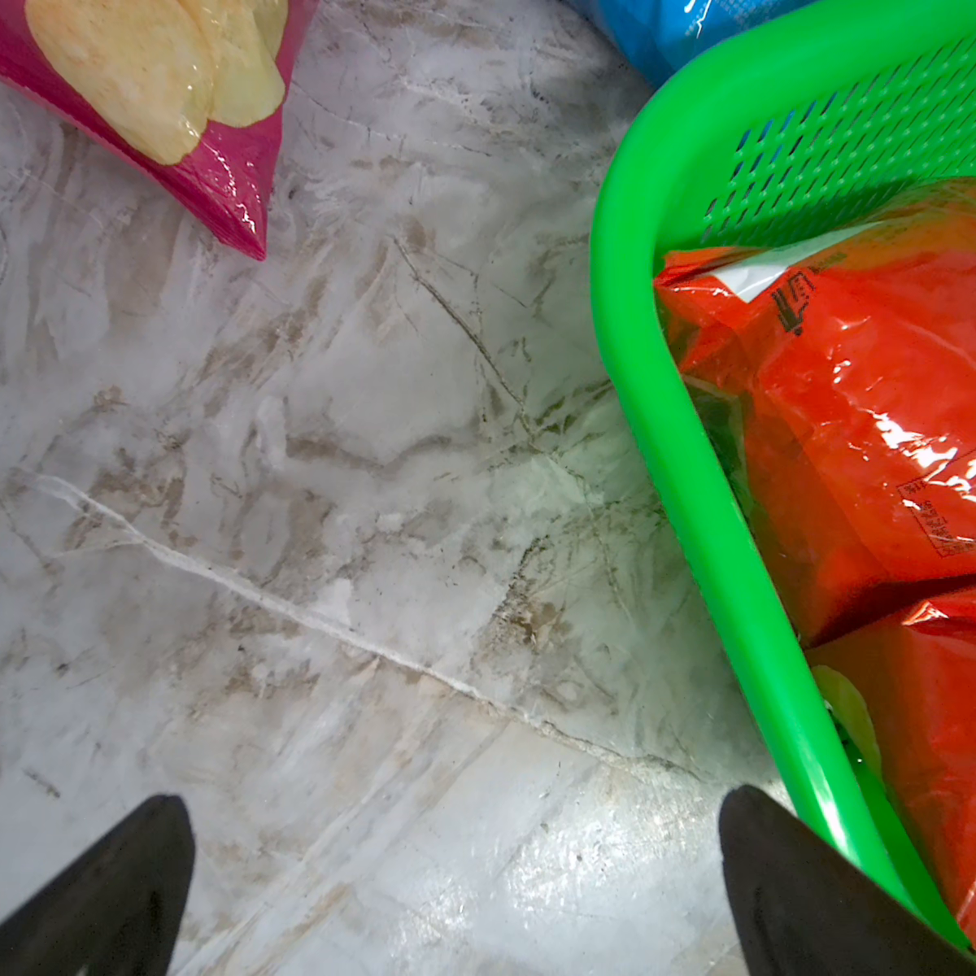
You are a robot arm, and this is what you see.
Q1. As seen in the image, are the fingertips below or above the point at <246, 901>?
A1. above

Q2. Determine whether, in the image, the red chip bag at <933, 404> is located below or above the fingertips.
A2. above

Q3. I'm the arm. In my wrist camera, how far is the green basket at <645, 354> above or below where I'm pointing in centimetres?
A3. 5.8 up

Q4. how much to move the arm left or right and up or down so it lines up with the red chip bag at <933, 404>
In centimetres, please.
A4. 12.3 to the right; 4.7 up

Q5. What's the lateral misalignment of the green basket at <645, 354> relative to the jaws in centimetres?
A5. 4.9 to the right

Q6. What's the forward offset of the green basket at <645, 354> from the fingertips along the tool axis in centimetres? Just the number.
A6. 7.8

